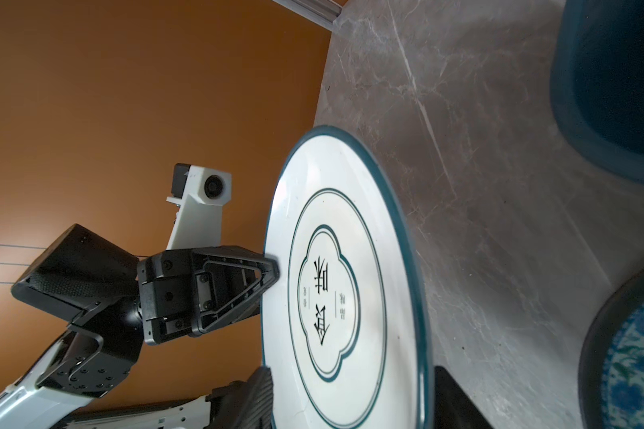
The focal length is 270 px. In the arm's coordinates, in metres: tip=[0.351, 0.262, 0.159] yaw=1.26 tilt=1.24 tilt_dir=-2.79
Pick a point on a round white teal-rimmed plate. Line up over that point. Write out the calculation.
Round white teal-rimmed plate: pixel (346, 342)
Where the gripper would land: (371, 378)
Error right in the image ≈ -0.023 m
Error up in the image ≈ 0.012 m
Image right, in the arm's axes = (cos(yaw), sin(yaw)) = (cos(1.26), sin(1.26)) = (0.306, 0.952)
Image up, in the arm's axes = (-sin(yaw), cos(yaw)) = (-0.952, 0.306)
Move = error right · image right + error up · image up = -0.023 · (0.306, 0.952) + 0.012 · (-0.952, 0.306) = (-0.018, -0.018) m
New position = tip + move = (0.351, 0.262) + (-0.018, -0.018) = (0.333, 0.244) m
Distance to move = √((-0.018)² + (-0.018)²) = 0.025 m
Already lined up (within 0.02 m)? 0.025 ≥ 0.02, so no
